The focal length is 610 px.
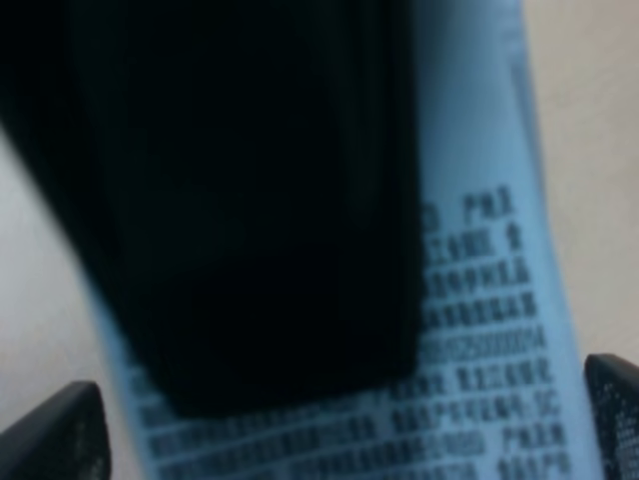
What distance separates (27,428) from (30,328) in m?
0.230

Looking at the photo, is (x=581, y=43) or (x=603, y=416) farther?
(x=581, y=43)

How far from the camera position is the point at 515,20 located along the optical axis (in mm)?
338

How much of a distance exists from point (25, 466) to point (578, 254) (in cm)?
27.2

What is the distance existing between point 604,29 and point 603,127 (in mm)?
59

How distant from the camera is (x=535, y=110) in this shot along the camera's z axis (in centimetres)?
32.3

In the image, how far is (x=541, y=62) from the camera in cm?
33.1

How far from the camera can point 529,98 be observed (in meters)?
0.325

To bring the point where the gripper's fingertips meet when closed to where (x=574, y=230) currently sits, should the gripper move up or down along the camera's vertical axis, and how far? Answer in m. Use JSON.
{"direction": "up", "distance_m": 0.035}

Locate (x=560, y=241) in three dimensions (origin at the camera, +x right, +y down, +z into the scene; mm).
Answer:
(118, 0, 302)

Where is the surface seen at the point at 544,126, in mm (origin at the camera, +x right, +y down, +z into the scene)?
(117, -60, 320)

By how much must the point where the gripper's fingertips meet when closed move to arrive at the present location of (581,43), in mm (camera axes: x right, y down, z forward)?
(138, -137, 213)

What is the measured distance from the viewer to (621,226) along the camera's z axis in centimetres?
30.2

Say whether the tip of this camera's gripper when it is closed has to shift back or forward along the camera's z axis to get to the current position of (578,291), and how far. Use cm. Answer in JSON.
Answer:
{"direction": "forward", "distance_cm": 17.4}

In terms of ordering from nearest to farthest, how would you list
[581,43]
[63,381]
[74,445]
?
[74,445], [63,381], [581,43]

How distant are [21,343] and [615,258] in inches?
11.50

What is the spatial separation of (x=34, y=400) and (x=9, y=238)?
8.3 centimetres

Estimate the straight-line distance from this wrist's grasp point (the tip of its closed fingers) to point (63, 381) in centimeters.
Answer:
21.9

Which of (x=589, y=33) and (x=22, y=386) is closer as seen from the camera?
(x=22, y=386)

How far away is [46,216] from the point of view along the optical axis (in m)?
0.315

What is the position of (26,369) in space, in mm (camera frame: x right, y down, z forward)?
(-143, 62, 297)

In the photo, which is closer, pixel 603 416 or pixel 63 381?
pixel 603 416

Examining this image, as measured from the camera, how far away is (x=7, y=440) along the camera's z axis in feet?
0.300

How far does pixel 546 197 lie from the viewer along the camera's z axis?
0.309 m

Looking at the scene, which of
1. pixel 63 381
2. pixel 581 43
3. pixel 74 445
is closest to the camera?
pixel 74 445

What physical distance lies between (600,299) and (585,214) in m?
0.043

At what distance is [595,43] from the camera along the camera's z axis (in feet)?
1.090
